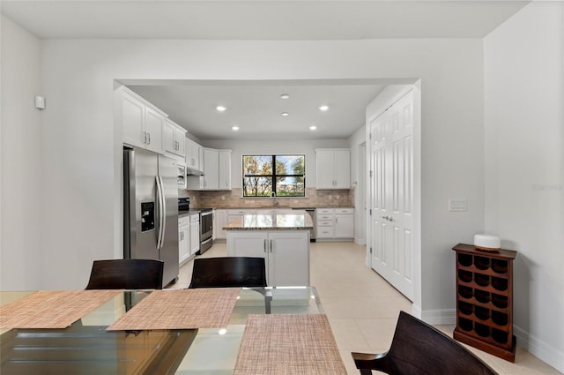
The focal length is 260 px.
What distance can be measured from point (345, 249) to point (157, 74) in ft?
15.3

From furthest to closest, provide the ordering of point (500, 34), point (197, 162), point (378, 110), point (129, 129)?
1. point (197, 162)
2. point (378, 110)
3. point (129, 129)
4. point (500, 34)

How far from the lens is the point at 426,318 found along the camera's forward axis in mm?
2434

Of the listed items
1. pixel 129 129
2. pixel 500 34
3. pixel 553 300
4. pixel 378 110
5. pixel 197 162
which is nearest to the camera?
pixel 553 300

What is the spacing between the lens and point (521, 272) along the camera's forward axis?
208 cm

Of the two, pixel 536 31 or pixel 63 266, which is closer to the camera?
pixel 536 31

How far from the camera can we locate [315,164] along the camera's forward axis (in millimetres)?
6805

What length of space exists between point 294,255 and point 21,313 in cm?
214

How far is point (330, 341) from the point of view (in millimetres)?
895

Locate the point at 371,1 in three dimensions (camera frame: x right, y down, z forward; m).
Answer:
(0.64, -1.33, 1.88)

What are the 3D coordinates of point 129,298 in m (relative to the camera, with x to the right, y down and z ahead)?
(-0.72, 0.53, 1.24)

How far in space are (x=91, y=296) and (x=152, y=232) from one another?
5.68 ft

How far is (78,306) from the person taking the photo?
3.83 ft

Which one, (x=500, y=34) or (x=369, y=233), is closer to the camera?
(x=500, y=34)

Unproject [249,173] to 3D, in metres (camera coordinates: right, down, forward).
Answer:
(-0.85, -0.37, 6.94)

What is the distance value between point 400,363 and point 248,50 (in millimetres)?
2476

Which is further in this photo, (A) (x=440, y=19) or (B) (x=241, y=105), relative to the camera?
(B) (x=241, y=105)

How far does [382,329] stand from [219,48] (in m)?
2.92

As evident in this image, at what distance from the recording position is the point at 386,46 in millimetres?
2414

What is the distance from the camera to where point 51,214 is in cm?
234

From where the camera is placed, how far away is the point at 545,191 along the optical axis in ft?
6.21

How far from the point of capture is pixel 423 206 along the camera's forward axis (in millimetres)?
2430

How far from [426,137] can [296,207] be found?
14.6ft
